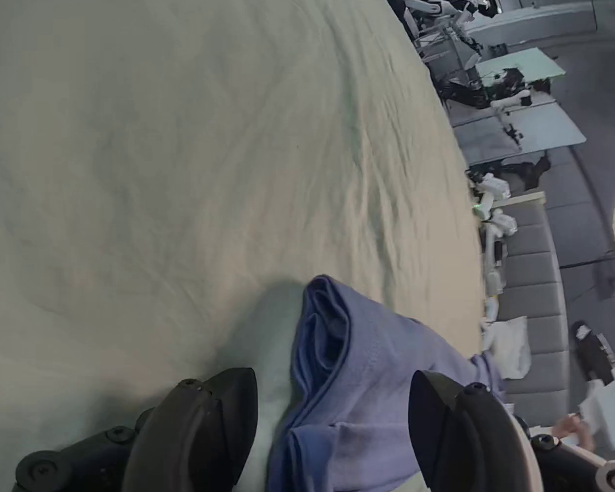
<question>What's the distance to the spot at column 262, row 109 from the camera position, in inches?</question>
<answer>6.2 inches.</answer>
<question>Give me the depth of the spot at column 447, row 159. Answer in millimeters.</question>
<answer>718 millimeters.</answer>
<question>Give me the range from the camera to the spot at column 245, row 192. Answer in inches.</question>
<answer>5.5 inches.</answer>
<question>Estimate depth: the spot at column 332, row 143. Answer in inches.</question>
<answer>8.4 inches.</answer>
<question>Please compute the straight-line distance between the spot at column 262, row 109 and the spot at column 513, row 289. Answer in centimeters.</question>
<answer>130.4 centimeters.</answer>
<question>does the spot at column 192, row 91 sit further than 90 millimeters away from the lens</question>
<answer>Yes.</answer>
